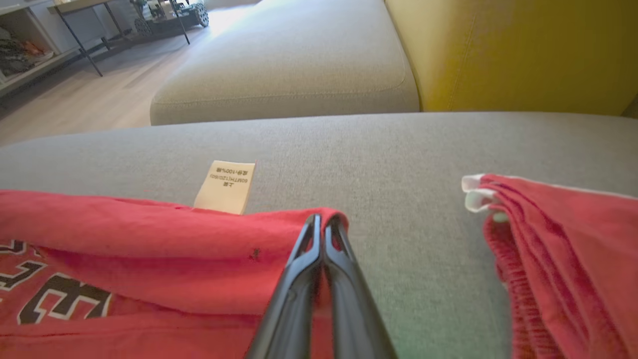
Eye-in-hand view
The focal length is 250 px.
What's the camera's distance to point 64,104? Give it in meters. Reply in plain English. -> In camera coordinates, point 64,104 has a depth of 1.48 m.
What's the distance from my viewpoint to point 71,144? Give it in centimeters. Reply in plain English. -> From where the picture was taken, point 71,144 is about 31 cm away.
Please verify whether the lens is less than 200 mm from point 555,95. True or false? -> False.
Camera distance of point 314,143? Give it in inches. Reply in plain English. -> The estimated depth of point 314,143 from the camera is 10 in.
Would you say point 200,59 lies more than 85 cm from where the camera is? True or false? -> False.
